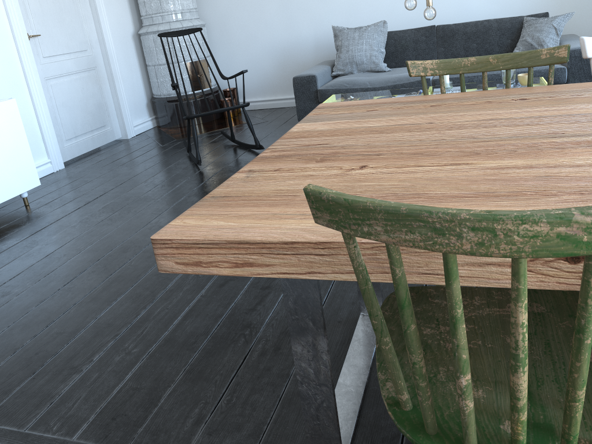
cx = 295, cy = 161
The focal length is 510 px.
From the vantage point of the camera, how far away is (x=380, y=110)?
149 cm

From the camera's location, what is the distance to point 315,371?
3.63 feet

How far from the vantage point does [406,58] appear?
4764 mm

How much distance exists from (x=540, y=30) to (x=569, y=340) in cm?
389

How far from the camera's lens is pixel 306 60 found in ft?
18.2

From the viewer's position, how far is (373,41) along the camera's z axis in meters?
4.64

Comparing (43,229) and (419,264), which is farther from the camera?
(43,229)

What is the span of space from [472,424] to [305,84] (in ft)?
12.8

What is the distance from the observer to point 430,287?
105cm

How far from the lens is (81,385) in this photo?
1596 mm

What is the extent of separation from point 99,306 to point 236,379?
814 mm

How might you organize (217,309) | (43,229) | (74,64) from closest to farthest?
(217,309), (43,229), (74,64)

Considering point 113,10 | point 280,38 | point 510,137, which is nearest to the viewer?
point 510,137

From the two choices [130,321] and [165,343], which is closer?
[165,343]

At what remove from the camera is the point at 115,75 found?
5.11 m

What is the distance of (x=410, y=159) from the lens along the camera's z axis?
101cm

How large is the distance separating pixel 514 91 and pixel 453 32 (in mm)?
3399

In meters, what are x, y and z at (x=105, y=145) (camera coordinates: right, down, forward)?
(-1.92, -0.16, 5.13)

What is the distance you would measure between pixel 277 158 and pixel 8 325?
1534mm

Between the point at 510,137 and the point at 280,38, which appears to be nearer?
the point at 510,137

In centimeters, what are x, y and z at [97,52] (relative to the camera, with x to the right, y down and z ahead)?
(-195, -107, 501)

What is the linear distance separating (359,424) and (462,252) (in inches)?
38.2

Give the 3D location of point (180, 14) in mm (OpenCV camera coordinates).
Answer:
(-1199, -1516, 5265)
